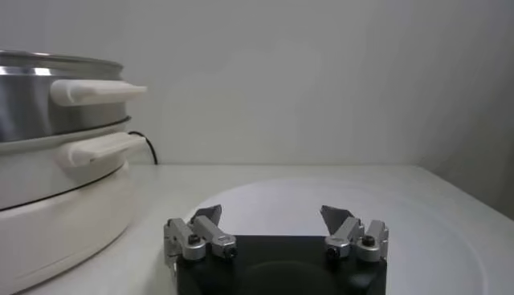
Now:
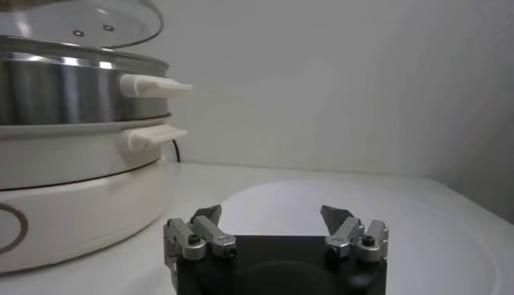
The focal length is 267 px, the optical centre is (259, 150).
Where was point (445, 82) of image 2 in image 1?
[427, 65]
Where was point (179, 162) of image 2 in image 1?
[156, 164]
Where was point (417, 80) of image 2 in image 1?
[398, 64]
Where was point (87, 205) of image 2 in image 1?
[24, 233]
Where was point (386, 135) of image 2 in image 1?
[369, 123]
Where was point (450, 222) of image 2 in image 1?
[434, 217]
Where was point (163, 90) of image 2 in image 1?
[105, 96]
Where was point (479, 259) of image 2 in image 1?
[463, 260]
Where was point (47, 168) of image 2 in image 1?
out of view
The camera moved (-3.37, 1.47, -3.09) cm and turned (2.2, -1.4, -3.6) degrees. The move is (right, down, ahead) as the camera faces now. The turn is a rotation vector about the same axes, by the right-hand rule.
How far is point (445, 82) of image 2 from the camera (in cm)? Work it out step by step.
In image 1: (427, 65)
Lens distortion: small
Corrected for the turn = (427, 65) rotated by (-2.2, 1.4, 3.6) degrees = (439, 86)
Parallax in x = 439 - 445 = -6 px, too small to triangulate
Depth: about 58.5 cm
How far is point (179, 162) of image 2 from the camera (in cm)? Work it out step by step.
In image 1: (156, 164)
Lens distortion: small
Corrected for the turn = (156, 164) rotated by (-2.2, 1.4, 3.6) degrees = (162, 168)
Parallax in x = 162 - 179 = -17 px
Pixels from centre = 162 - 259 = -97 px
Depth = (focal length * move right - pixels from centre * move ahead) / parallax = (267 * (-3.37) - (-97) * (-3.09)) / (-17) = (-899.79 - 299.73) / (-17) = -1199.52 / (-17) = 70.6 cm
